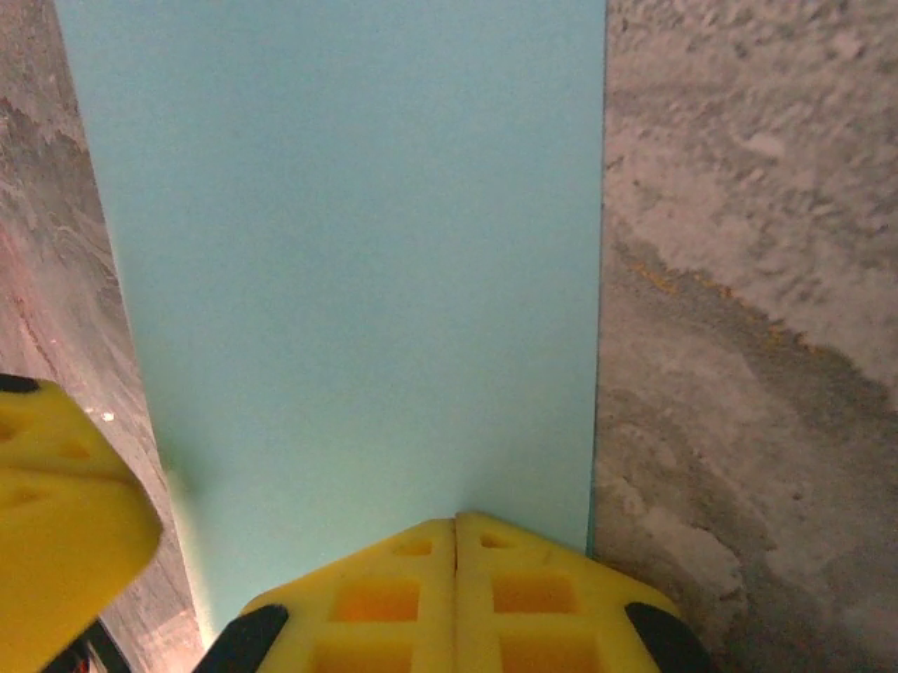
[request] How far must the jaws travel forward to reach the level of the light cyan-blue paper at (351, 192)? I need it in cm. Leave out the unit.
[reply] 2.4
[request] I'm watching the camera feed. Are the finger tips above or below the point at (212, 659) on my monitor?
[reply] above
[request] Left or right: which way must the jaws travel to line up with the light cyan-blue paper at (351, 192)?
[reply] left
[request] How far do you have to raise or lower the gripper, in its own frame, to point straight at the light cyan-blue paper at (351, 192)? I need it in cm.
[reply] 5.5 up
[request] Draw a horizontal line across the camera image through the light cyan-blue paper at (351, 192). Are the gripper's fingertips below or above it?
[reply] below
